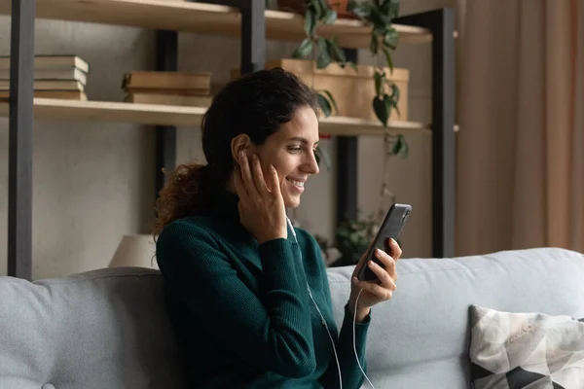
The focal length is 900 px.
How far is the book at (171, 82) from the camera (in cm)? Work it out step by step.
Endpoints: (122, 82), (211, 84)
True size ≈ 25.2 cm
Size in pixels = √((211 - 122)² + (84 - 82)²) = 89 px
Depth = focal length × true size / size in pixels = 900 × 25.2 / 89 = 254.8 cm
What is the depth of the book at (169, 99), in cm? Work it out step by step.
Endpoints: (126, 97), (211, 101)
True size ≈ 24.1 cm
Size in pixels = √((211 - 126)² + (101 - 97)²) = 85 px
Depth = focal length × true size / size in pixels = 900 × 24.1 / 85 = 255.2 cm
